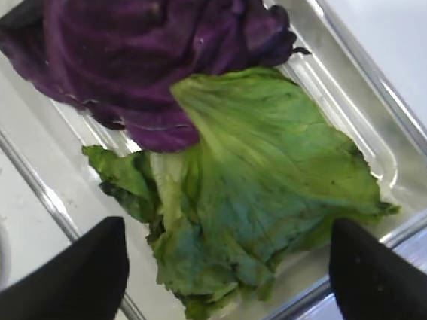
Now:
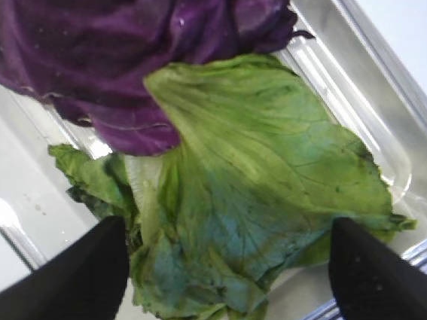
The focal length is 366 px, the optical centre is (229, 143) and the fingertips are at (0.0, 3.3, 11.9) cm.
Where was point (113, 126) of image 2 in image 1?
[142, 126]
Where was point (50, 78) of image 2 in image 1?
[89, 87]
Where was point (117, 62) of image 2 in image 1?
[148, 74]
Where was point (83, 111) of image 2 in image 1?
[118, 114]
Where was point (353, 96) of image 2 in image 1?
[345, 103]
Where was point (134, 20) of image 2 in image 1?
[163, 39]
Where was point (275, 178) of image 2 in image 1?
[279, 170]
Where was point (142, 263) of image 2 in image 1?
[165, 246]
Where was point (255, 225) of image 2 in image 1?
[263, 212]
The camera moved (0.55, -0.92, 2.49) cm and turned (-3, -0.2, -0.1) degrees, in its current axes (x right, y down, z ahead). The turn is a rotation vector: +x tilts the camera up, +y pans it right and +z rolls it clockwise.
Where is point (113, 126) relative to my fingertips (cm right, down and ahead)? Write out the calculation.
Match in image 1: (142, 126)
Lens distortion: small
Without the rotation = (142, 126) rotated by (3, 0.2, 0.1) degrees = (143, 107)
Parallax in x = 143 - 113 = 30 px
Pixels from centre = 143 - 229 = -86 px
Depth = (focal length * move right - pixels from centre * move ahead) / parallax = (366 * 0.55 - (-86) * 2.49) / 30 = (201.3 - (-214.14)) / 30 = 415.44 / 30 = 13.8 cm
Right of the camera = (x - centre x) * depth / focal length = (113 - 229) * 13.8 / 366 = -4.4 cm
Down from the camera = (y - centre y) * depth / focal length = (126 - 143) * 13.8 / 366 = -0.6 cm
From the fingertips = (right, down, depth) - fingertips = (-4.4, -0.6, 13.8) - (0.0, 3.3, 11.9) = (-4.4, -3.9, 1.9) cm
Between the fingers? no
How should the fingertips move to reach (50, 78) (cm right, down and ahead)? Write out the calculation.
Match in image 1: (89, 87)
Lens distortion: small
Without the rotation = (89, 87) rotated by (3, 0.2, 0.1) degrees = (89, 67)
Parallax in x = 89 - 50 = 39 px
Pixels from centre = 89 - 229 = -140 px
Depth = (focal length * move right - pixels from centre * move ahead) / parallax = (366 * 0.55 - (-140) * 2.49) / 39 = (201.3 - (-348.6)) / 39 = 549.9 / 39 = 14.1 cm
Right of the camera = (x - centre x) * depth / focal length = (50 - 229) * 14.1 / 366 = -6.9 cm
Down from the camera = (y - centre y) * depth / focal length = (78 - 143) * 14.1 / 366 = -2.5 cm
From the fingertips = (right, down, depth) - fingertips = (-6.9, -2.5, 14.1) - (0.0, 3.3, 11.9) = (-6.9, -5.8, 2.2) cm
Between the fingers? no
